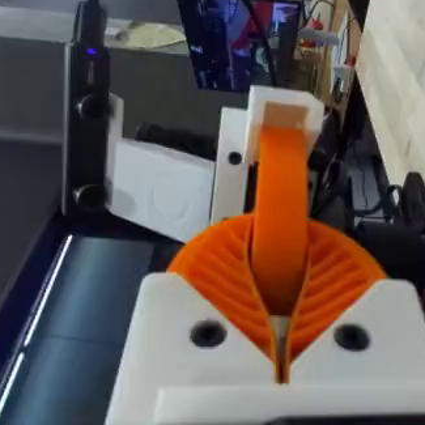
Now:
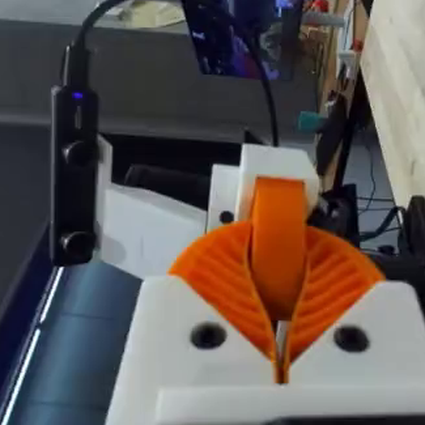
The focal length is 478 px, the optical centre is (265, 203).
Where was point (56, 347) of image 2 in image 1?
[40, 371]
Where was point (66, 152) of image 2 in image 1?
[79, 105]
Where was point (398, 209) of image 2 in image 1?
[394, 189]
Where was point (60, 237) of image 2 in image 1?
[72, 191]
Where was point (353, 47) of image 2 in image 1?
[347, 62]
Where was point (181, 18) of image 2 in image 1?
[179, 39]
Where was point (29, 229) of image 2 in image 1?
[18, 245]
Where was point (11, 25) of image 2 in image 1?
[8, 42]
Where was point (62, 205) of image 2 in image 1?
[73, 155]
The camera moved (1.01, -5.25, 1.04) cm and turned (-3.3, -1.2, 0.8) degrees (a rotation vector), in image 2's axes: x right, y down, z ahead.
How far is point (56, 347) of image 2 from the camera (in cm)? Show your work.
Same point in image 1: (40, 371)
Lens distortion: small
With the camera's turn undone = (40, 371) rotated by (3.3, 1.2, -0.8) degrees = (58, 342)
Shift in y = 342 - 347 = -5 px, too small to triangulate
Depth by eye ≈ 334.2 cm
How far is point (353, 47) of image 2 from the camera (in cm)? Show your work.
Same point in image 1: (347, 62)
Lens distortion: small
With the camera's turn undone = (347, 62) rotated by (3.3, 1.2, -0.8) degrees = (357, 30)
Shift in y = 30 - 47 = -17 px
Pixels from centre = 30 - 203 = -173 px
Depth = (focal length * move down - pixels from centre * move ahead) / shift = (478 * (-5.25) - (-173) * 1.04) / (-17) = (-2509.5 - (-179.92)) / (-17) = -2329.58 / (-17) = 137.0 cm
